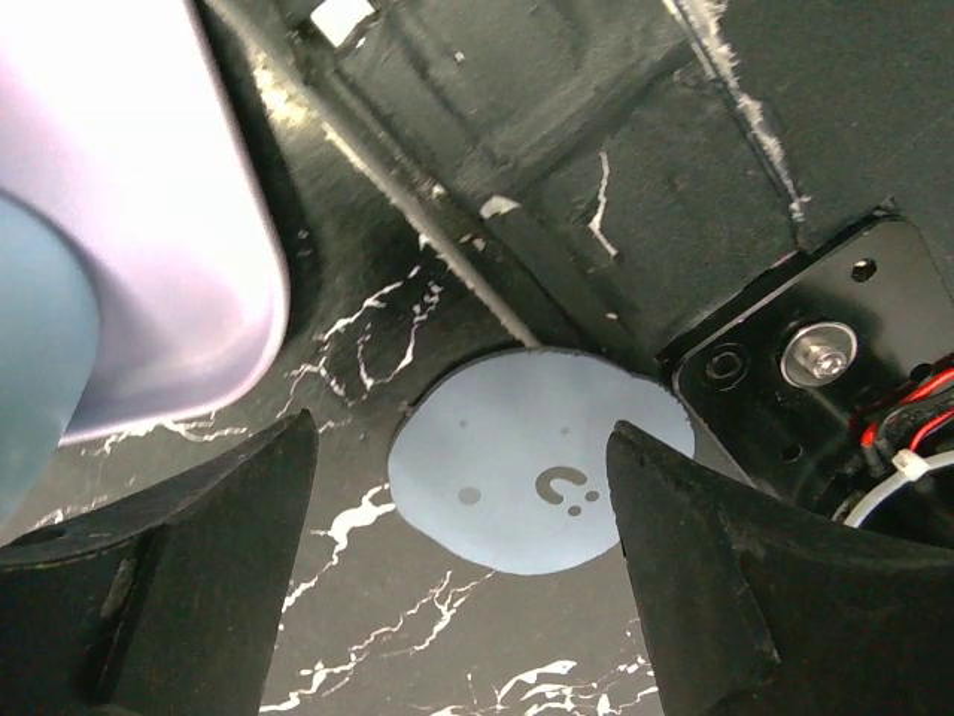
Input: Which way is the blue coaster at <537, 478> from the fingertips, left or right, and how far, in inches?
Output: 0.9 in right
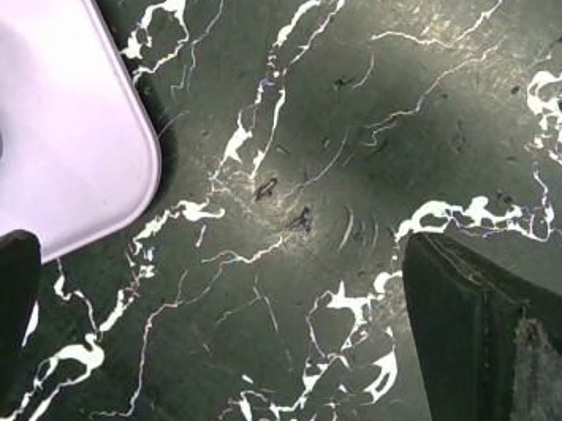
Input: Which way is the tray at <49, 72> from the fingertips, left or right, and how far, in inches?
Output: 3.4 in left
